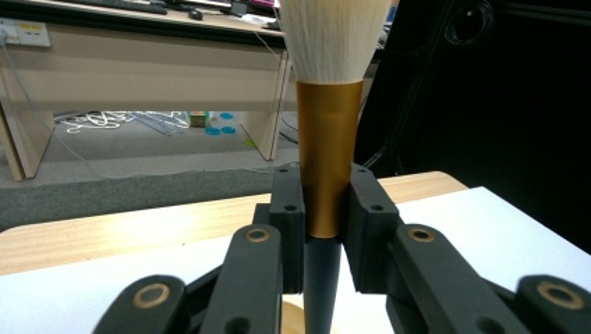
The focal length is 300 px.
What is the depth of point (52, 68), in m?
1.22
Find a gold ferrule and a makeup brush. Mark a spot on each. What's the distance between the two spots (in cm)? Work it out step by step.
Gold ferrule: at (329, 102), depth ≈ 7.8 cm
Makeup brush: at (331, 28), depth ≈ 6.8 cm
Difference across the image ≈ 1.5 cm
Depth difference = 7.8 − 6.8 = 1.0 cm
Total distance = √(difference across the image² + depth difference²) = √(1.5² + 1.0²) = 1.8 cm
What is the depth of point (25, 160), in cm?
135.4
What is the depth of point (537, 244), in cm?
48.6
